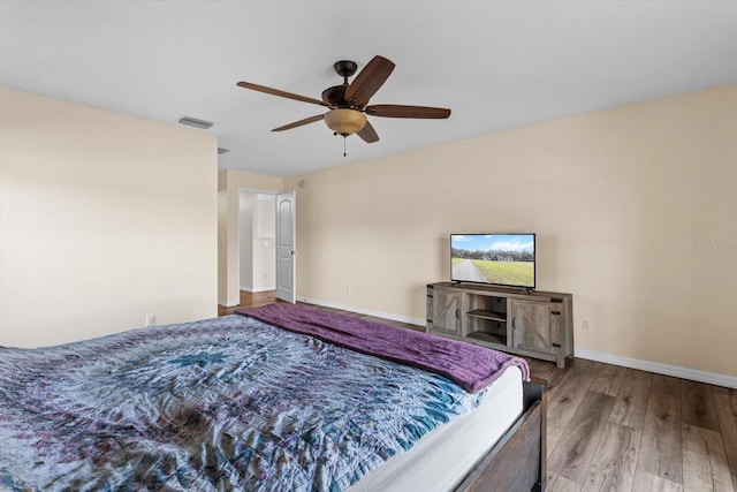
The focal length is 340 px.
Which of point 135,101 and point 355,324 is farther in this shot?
point 135,101

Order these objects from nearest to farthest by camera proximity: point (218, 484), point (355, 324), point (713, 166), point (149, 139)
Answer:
point (218, 484)
point (355, 324)
point (713, 166)
point (149, 139)

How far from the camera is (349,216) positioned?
5688 millimetres

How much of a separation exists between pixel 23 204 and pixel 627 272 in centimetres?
550

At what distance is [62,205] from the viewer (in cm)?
313

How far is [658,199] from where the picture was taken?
10.2 ft

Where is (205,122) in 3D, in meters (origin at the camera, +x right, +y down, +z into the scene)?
(-1.78, -1.34, 3.71)

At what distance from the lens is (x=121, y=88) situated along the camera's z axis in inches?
114

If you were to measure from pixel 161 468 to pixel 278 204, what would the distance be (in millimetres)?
5981

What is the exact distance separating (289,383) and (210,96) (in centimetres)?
276

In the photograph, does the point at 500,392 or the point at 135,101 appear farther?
the point at 135,101

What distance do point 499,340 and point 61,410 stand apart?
11.7 feet

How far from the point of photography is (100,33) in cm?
215

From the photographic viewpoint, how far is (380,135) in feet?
13.7

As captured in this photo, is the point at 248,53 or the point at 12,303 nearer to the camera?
the point at 248,53

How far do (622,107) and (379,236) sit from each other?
10.7ft

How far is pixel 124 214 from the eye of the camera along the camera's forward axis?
349cm

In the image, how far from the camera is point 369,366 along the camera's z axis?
5.11ft

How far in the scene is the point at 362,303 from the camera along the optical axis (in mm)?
5527

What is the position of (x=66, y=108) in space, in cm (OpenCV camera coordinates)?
(-280, -127, 316)

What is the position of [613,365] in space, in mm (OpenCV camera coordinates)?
(2373, 1161, 3305)

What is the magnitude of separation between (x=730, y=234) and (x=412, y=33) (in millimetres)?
3039

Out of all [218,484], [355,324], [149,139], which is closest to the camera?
[218,484]
